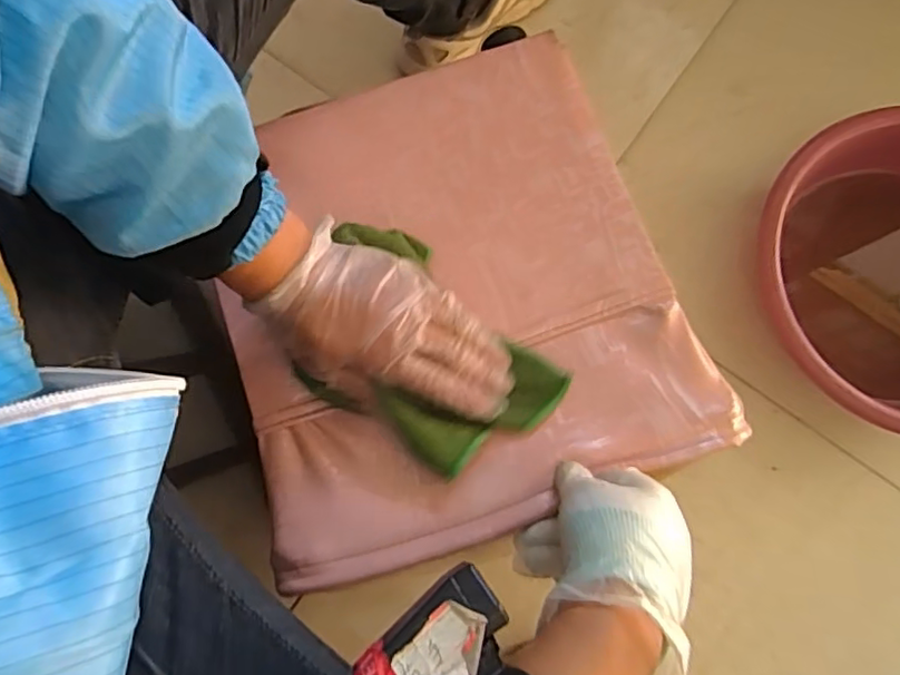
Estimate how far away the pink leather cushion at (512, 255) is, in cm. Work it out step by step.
Edges: (271, 557), (741, 400)
Actual size ≈ 33.9 cm
Size in pixels = √((741 - 271)² + (557 - 400)²) = 496 px
Focal length ≈ 670 px
Depth = focal length · actual size / size in pixels = 670 · 33.9 / 496 = 45.8 cm
